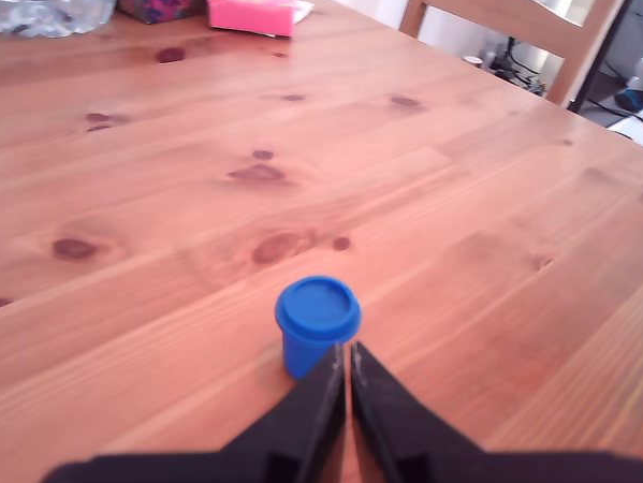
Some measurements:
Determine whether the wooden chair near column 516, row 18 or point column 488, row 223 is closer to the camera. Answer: Point column 488, row 223
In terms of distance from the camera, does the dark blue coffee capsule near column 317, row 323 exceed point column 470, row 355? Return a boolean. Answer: False
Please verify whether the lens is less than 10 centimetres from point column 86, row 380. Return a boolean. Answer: False
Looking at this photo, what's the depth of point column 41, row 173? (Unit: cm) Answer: 32 centimetres
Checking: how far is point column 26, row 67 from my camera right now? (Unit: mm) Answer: 428 millimetres
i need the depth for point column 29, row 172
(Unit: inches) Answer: 12 inches
